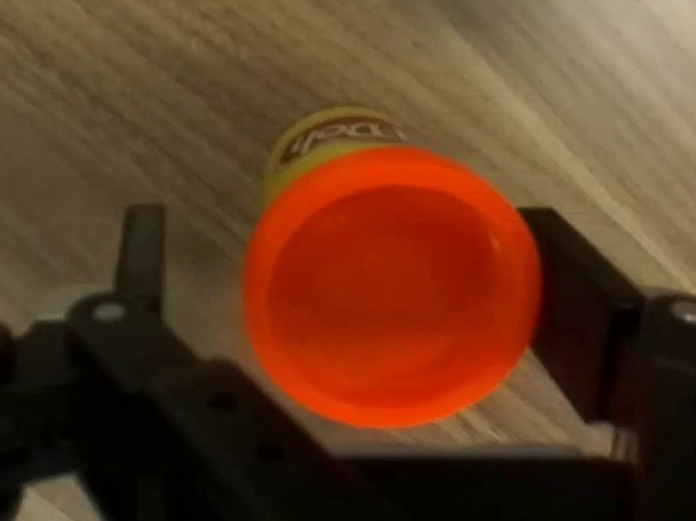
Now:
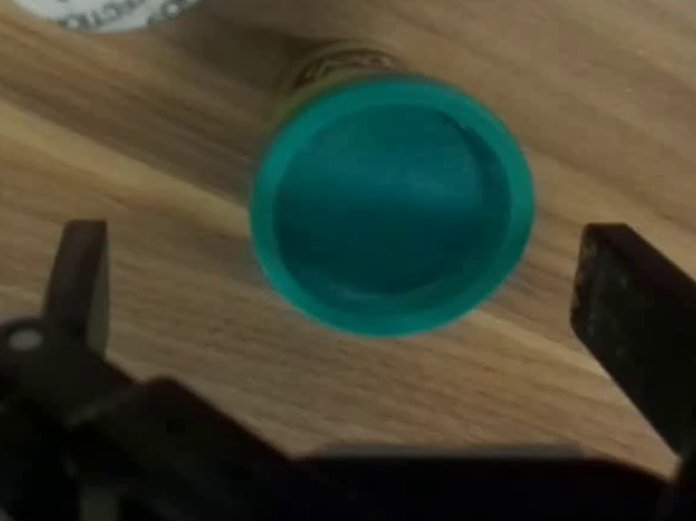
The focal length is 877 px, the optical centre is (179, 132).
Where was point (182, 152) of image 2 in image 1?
out of view
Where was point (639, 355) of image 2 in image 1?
on the gripper
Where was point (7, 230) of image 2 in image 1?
out of view
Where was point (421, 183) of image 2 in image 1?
out of view
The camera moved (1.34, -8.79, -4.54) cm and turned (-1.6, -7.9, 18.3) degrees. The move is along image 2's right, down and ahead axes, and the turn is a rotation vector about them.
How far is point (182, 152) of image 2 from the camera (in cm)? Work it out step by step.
In image 1: out of view, so can't triangulate
Depth ≈ 21.7 cm
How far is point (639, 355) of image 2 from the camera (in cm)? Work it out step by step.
In image 1: it moves with the camera, so can't triangulate
Depth ≈ 13.8 cm
